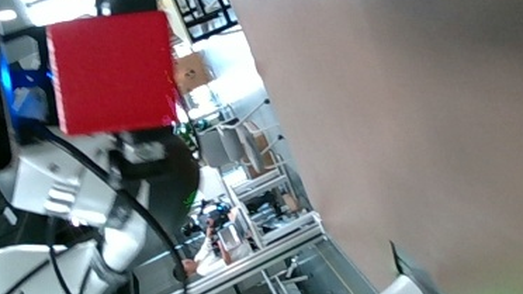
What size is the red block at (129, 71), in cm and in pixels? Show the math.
Actual size ~ 6.4 cm
Opposite edges: (54, 79), (172, 67)
Apparent size = sqrt((172 - 54)**2 + (79 - 67)**2) = 119 px
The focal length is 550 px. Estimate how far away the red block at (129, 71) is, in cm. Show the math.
Depth = focal length * actual size / apparent size = 550 * 6.4 / 119 = 29.6 cm
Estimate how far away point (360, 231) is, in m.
1.076
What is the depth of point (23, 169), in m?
0.360
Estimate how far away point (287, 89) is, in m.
1.136
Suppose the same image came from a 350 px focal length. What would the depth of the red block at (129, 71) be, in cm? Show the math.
Depth = focal length * actual size / apparent size = 350 * 6.4 / 119 = 18.8 cm
